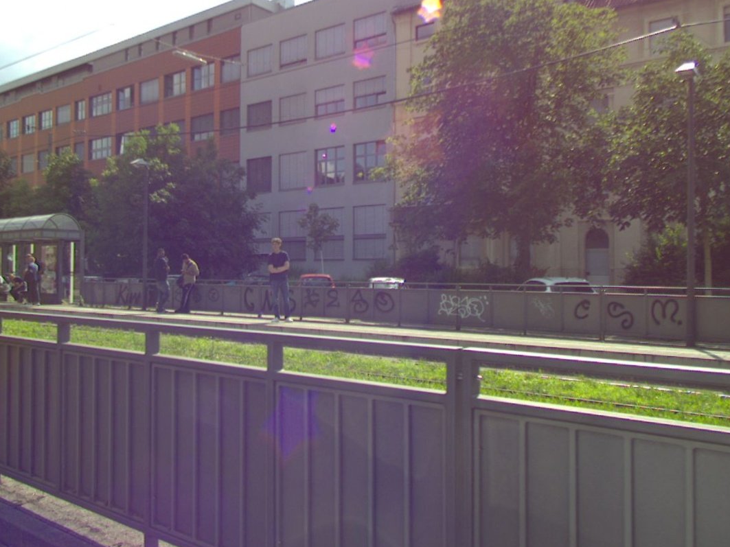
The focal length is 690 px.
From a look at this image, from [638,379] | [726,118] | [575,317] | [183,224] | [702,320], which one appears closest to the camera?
[638,379]

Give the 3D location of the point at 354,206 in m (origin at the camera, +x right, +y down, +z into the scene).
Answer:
(-0.84, -4.46, 47.07)

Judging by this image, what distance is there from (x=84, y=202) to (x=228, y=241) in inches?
395

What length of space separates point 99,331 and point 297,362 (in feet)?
25.9

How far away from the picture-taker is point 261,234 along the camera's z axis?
44.0m

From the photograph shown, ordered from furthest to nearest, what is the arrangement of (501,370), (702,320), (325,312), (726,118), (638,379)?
1. (726,118)
2. (325,312)
3. (702,320)
4. (501,370)
5. (638,379)

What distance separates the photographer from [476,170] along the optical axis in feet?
83.9

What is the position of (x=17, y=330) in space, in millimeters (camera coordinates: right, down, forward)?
(-8981, 1458, 16803)

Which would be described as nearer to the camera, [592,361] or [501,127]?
[592,361]

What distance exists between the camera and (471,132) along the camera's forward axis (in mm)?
25169

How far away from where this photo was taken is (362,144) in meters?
46.7

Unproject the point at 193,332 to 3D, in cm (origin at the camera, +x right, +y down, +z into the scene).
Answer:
(-404, 135, 1577)

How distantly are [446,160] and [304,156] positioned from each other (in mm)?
25173

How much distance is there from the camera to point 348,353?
13255mm

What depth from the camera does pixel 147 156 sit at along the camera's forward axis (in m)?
41.3

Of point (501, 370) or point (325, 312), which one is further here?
point (325, 312)

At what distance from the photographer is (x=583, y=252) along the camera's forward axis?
3903 centimetres

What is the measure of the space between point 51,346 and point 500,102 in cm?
1686

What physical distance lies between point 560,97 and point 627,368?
54.4ft

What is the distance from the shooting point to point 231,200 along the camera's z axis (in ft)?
138

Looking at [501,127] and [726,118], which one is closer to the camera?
[726,118]

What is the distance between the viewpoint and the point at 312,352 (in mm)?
13433

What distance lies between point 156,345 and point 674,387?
9413mm
